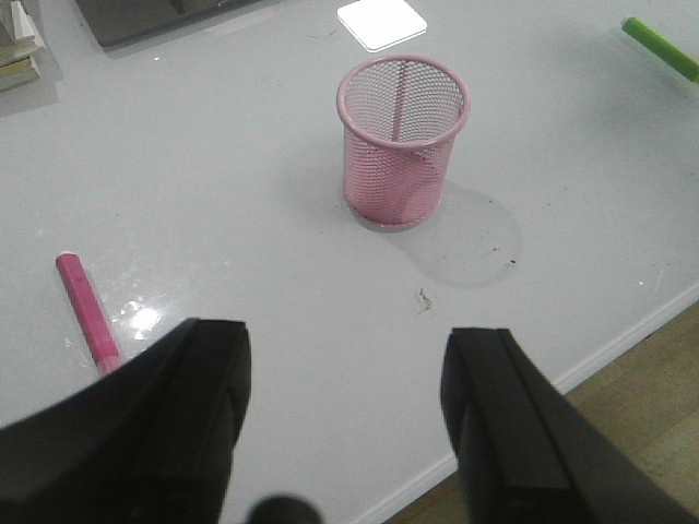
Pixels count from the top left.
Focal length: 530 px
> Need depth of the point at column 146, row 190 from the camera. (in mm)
444
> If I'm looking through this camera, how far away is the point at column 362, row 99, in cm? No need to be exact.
39
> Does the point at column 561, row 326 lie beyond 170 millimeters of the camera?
yes
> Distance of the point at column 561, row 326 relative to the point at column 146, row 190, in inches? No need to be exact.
13
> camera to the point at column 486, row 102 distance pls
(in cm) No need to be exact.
50
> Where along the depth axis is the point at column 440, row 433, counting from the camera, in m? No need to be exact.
0.34
